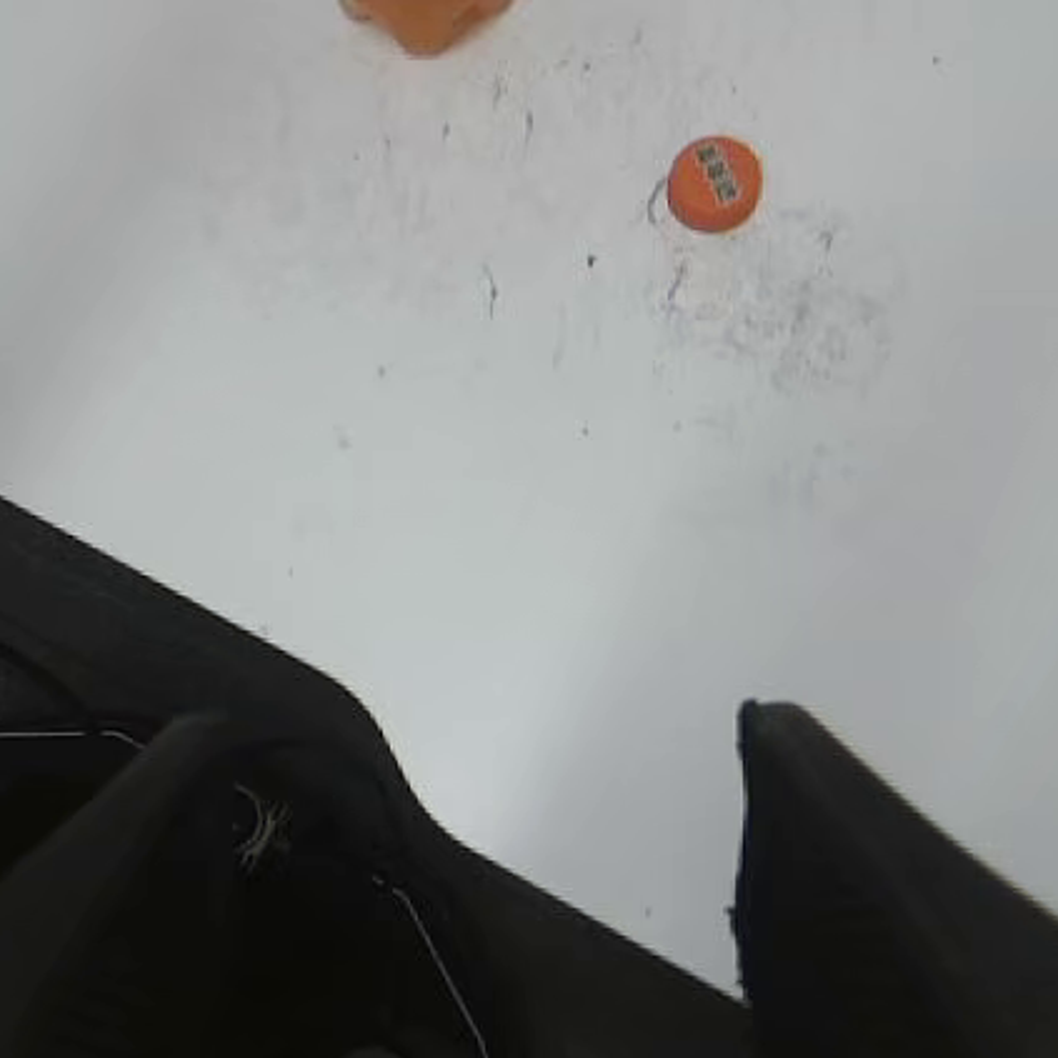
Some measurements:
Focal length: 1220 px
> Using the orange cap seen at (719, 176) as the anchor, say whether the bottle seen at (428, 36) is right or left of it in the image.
left
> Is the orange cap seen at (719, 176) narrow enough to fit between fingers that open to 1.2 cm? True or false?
false
